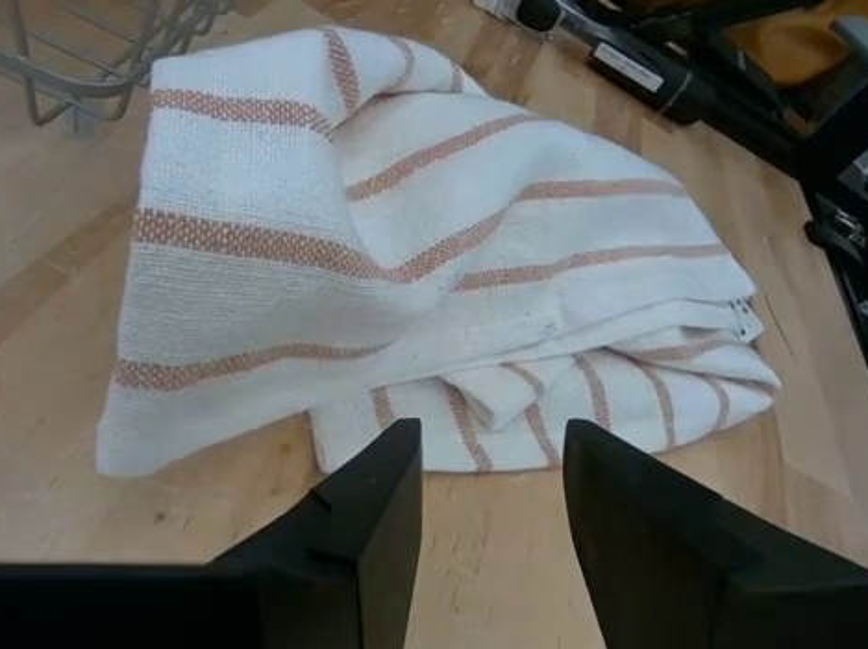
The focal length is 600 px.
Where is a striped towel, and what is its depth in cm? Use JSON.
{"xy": [417, 257], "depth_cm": 17.0}
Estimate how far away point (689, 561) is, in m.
0.06
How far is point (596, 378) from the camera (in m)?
0.25
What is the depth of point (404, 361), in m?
0.21
